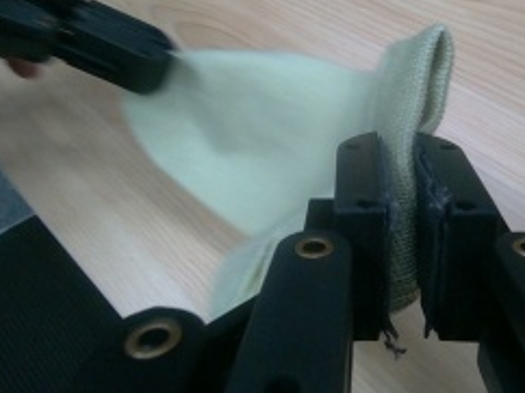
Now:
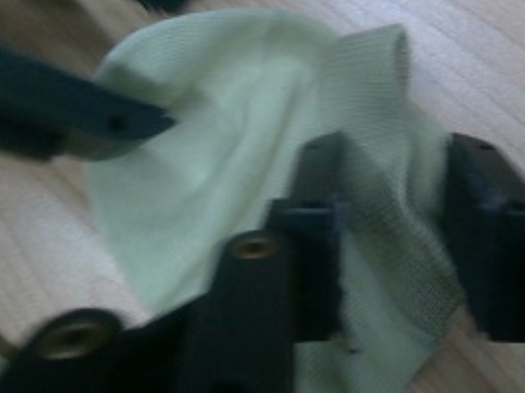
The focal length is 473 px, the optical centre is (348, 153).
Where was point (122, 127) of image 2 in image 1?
moved
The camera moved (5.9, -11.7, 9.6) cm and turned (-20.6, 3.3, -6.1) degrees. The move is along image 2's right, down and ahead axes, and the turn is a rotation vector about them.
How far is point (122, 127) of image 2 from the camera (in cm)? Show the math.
In image 1: it moved, so can't triangulate
Depth ≈ 10.0 cm
